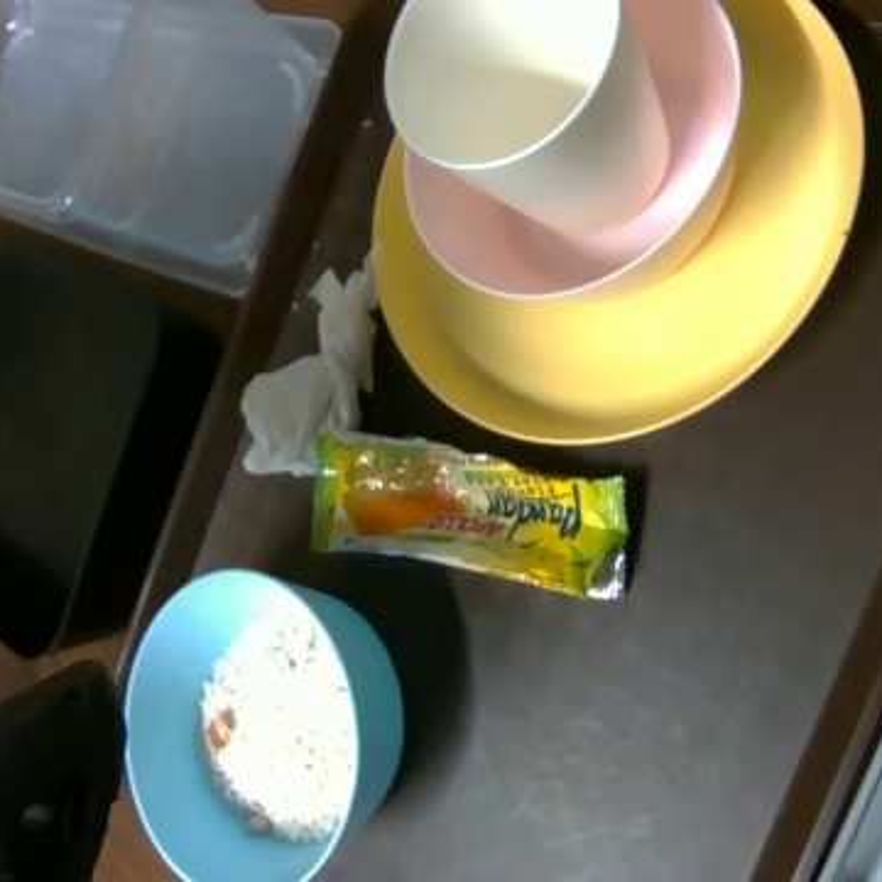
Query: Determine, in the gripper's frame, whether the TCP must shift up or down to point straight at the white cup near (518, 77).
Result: up
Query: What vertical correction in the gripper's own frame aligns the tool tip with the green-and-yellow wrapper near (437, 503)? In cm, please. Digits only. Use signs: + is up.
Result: -8.1
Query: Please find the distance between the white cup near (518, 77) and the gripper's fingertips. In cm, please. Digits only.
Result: 19.5
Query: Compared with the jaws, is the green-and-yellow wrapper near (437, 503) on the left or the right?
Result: left
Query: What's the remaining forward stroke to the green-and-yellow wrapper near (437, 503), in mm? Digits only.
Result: 200
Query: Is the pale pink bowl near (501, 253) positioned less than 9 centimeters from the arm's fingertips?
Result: Nope.
